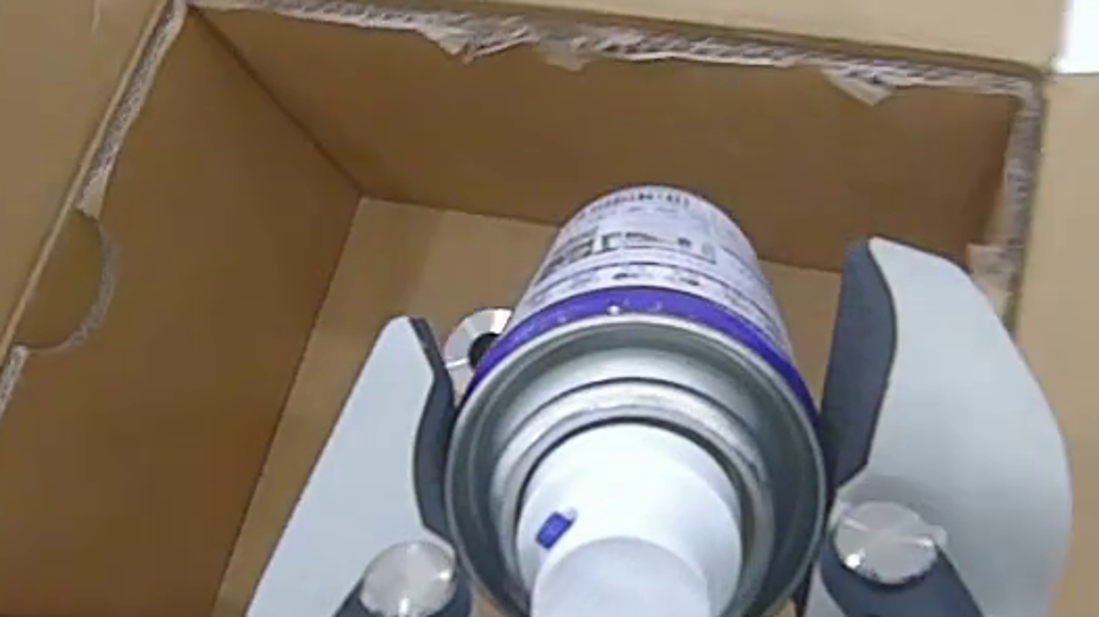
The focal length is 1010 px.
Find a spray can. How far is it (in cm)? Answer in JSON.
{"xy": [637, 467], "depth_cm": 9.5}
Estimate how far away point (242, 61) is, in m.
0.393
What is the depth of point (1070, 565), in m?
0.234
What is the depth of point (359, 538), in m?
0.095
